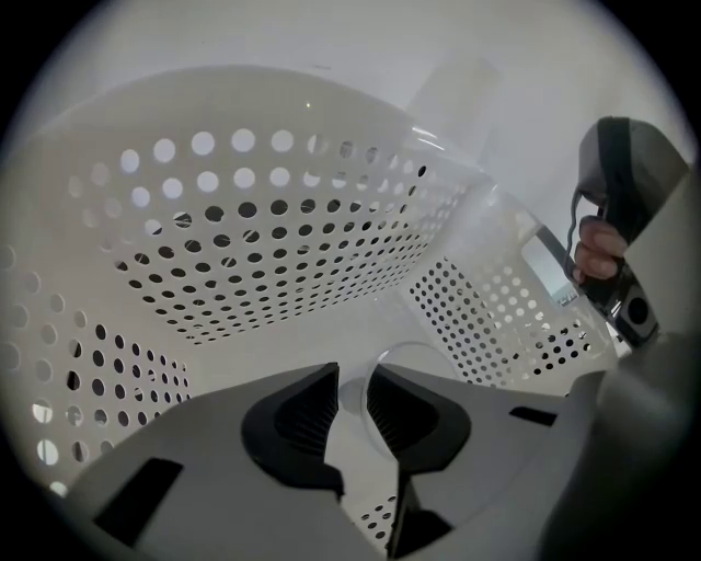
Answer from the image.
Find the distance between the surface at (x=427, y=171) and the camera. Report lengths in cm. That's 10.9 centimetres.
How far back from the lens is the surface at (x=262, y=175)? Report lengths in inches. Its depth is about 2.6 inches.
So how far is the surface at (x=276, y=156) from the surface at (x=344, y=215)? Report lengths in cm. About 5.6 centimetres.
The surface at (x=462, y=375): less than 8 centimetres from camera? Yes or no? No.
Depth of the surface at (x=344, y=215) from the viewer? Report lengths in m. I'd estimate 0.108 metres.
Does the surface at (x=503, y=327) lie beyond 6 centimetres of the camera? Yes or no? Yes.
